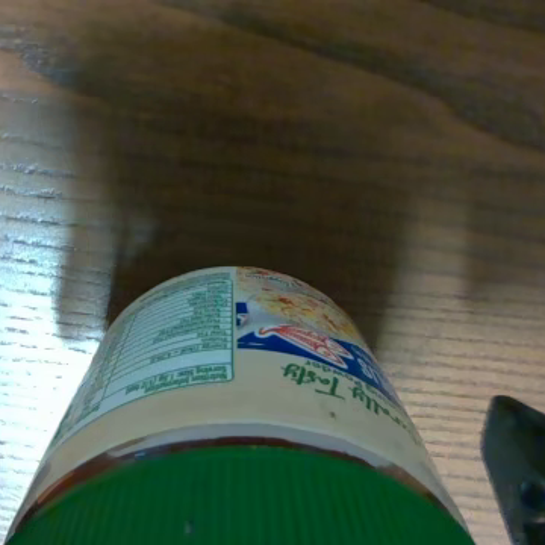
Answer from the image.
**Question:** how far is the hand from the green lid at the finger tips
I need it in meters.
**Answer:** 0.044 metres

